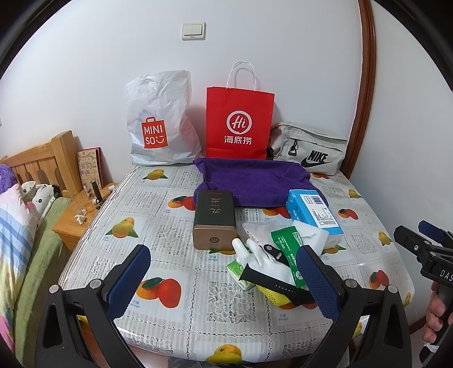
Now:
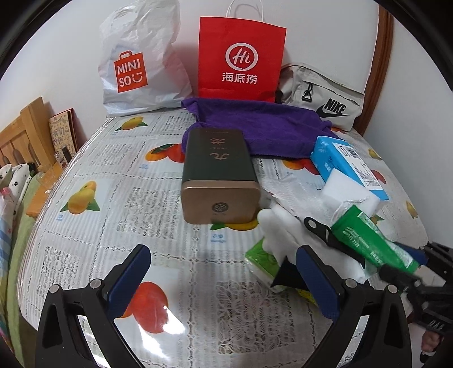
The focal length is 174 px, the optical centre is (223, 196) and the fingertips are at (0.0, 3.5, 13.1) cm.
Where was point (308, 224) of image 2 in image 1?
[266, 248]
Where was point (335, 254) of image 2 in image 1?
[280, 266]
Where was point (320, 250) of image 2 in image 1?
[270, 265]
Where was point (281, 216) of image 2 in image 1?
[250, 244]
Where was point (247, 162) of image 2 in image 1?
[232, 214]
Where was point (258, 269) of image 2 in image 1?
[233, 275]
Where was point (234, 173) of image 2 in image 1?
[222, 221]
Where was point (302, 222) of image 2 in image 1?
[262, 247]
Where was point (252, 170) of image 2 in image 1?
[234, 219]
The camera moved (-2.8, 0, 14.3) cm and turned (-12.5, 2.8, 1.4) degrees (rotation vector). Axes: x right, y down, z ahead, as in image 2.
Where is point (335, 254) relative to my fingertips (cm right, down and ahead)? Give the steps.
Same point in image 1: (280, 266)
Lens distortion: too large to triangulate
Depth by eye ~ 14.0 cm
Right of the camera ~ 11.1 cm
Down from the camera ~ 5.7 cm
Offset = (right, down, depth) - fingertips = (11.1, 5.7, 14.0) - (0.0, 3.5, 13.1) = (11.1, 2.2, 0.9) cm
Between the fingers? no
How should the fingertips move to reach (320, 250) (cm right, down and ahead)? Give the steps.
Same point in image 1: (270, 265)
Lens distortion: too large to triangulate
Depth by eye ~ 14.4 cm
Right of the camera ~ 9.3 cm
Down from the camera ~ 5.2 cm
Offset = (right, down, depth) - fingertips = (9.3, 5.2, 14.4) - (0.0, 3.5, 13.1) = (9.3, 1.7, 1.3) cm
Between the fingers? no
